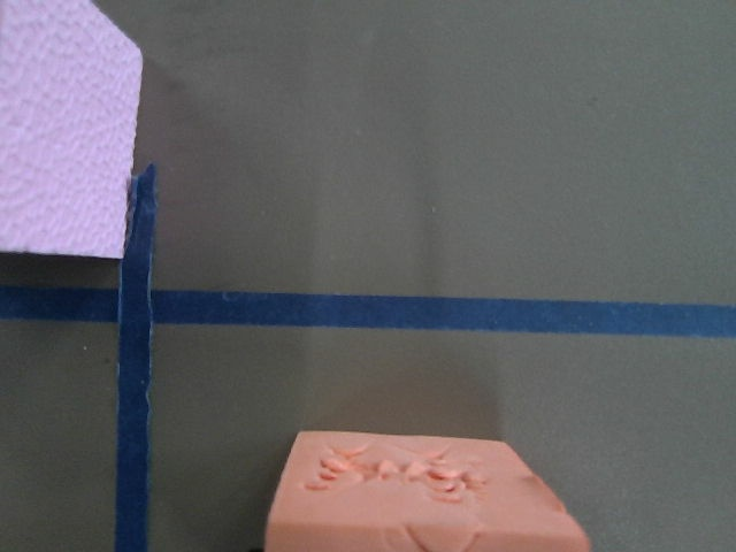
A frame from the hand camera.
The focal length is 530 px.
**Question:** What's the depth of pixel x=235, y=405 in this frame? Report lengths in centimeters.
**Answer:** 15.7 cm.

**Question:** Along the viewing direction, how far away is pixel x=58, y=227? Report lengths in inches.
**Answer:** 4.6 in.

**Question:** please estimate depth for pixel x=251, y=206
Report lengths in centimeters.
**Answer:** 15.7 cm.

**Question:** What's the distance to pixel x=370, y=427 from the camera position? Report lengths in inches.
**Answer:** 6.2 in.

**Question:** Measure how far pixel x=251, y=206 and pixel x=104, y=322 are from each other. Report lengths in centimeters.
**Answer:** 5.5 cm.

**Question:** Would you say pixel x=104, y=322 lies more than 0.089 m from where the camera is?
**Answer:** Yes.

